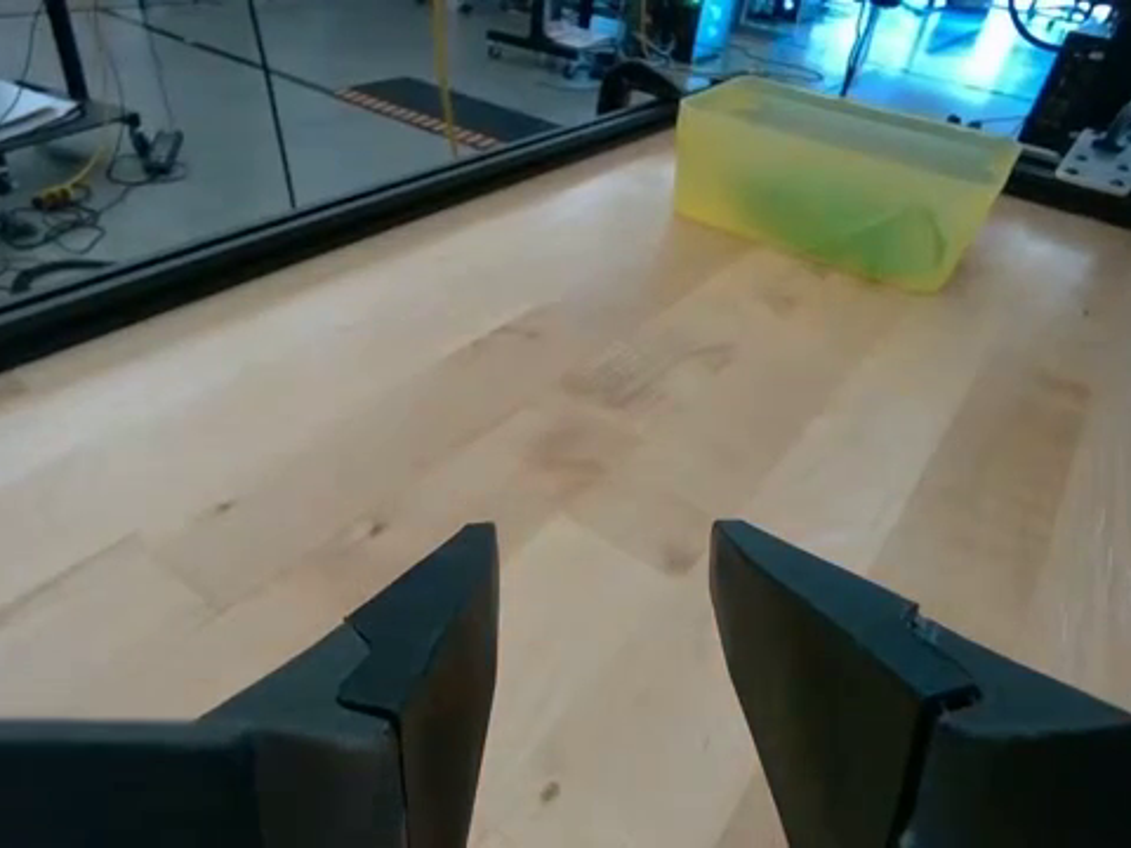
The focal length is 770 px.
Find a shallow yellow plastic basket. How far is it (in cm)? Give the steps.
Position in the image: (835, 177)
Endpoints: (676, 143), (982, 220)
Apparent size = √((982 − 676)² + (220 − 143)²) = 316 px
Actual size ≈ 17.5 cm
Depth = focal length × actual size ÷ apparent size = 770 × 17.5 ÷ 316 = 42.6 cm
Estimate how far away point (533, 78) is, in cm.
384.4
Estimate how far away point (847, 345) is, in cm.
37.7
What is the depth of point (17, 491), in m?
0.248
